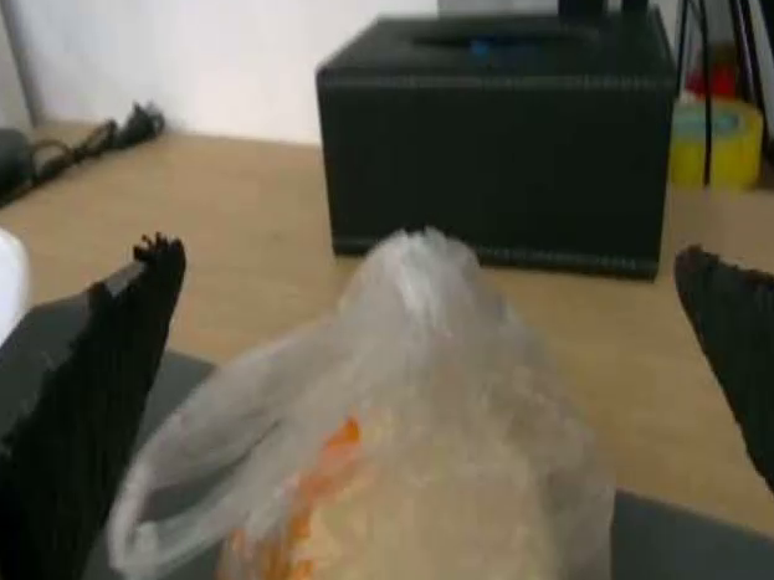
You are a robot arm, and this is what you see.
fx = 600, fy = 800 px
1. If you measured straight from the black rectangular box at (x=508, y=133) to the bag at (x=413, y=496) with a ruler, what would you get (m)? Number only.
0.236
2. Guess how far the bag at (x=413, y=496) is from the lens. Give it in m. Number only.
0.125
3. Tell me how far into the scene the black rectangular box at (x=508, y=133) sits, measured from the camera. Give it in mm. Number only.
333
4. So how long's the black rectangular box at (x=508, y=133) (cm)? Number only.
19.4
